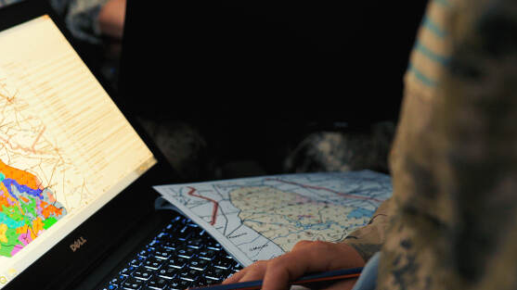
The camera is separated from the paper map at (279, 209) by 69.9 centimetres.
